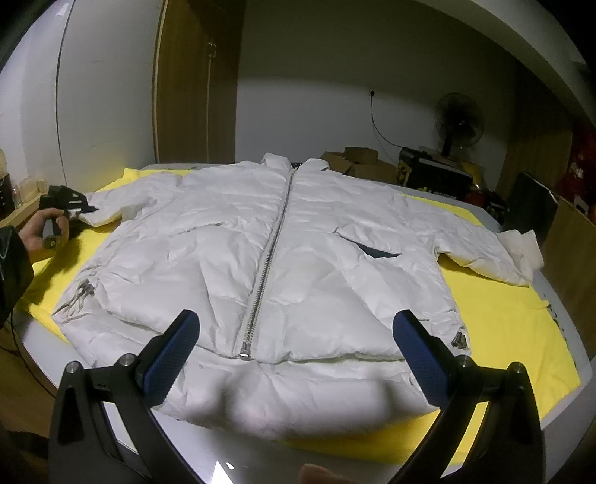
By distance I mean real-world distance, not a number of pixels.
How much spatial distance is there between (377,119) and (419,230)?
63.75 inches

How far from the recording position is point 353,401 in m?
0.143

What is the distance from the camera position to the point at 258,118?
1.745 m

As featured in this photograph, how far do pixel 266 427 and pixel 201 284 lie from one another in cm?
16.2

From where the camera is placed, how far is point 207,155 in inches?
55.80

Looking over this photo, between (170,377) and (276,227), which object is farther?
(276,227)

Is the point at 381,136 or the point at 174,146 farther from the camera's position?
the point at 381,136

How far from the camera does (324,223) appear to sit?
0.366 meters

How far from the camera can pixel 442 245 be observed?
33.4cm

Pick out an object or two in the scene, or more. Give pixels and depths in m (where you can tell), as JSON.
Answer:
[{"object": "wooden door", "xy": [197, 82], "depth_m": 1.013}, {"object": "yellow sheet", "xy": [499, 317]}, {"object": "white puffer jacket", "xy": [231, 257], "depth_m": 0.277}, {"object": "standing fan", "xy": [459, 119], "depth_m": 1.192}]

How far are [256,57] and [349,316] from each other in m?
2.063

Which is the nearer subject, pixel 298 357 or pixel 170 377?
pixel 170 377

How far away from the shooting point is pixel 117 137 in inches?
23.11

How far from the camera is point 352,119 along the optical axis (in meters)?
1.653

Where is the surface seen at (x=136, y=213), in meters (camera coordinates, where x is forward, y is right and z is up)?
(0.359, -0.312, 0.060)

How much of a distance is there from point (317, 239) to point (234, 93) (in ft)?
6.119

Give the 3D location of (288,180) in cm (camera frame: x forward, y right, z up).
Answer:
(59.7, -2.6, 17.2)

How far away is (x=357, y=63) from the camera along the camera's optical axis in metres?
1.363
